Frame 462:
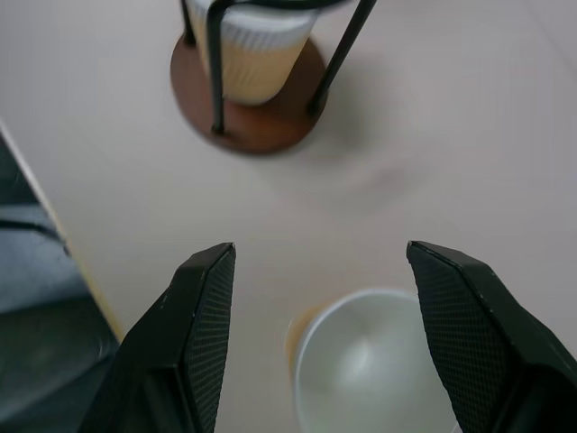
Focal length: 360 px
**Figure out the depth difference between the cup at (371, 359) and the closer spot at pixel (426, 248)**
13.5 cm

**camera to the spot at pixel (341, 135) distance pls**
25.6 cm

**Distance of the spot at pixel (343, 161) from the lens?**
25.3 cm

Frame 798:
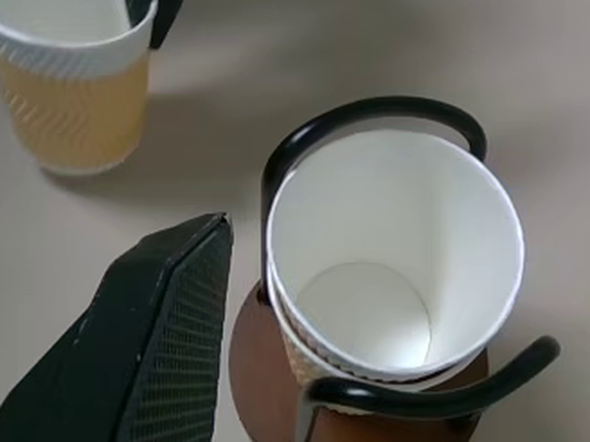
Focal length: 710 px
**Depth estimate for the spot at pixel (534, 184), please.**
34.2 cm

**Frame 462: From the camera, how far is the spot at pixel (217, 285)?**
8.3 cm

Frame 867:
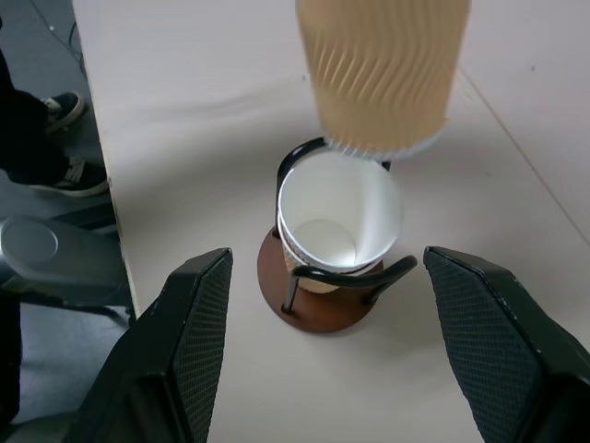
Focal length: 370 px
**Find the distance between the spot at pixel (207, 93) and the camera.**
38.1 cm

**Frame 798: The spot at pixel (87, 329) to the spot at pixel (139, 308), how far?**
0.5 cm

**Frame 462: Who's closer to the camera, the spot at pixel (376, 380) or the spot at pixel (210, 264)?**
The spot at pixel (210, 264)

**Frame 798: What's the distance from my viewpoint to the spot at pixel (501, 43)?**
38.0 cm

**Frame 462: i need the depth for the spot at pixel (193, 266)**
8.0 cm

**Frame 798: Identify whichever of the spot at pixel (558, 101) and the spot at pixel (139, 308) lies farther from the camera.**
The spot at pixel (558, 101)

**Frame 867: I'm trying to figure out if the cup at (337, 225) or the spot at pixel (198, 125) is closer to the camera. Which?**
The cup at (337, 225)

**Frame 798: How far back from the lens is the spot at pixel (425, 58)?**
37.2 cm

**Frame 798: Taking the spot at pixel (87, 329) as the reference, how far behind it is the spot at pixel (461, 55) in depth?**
30.0 cm

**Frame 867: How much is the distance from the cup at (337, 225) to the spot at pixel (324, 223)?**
1.2 cm

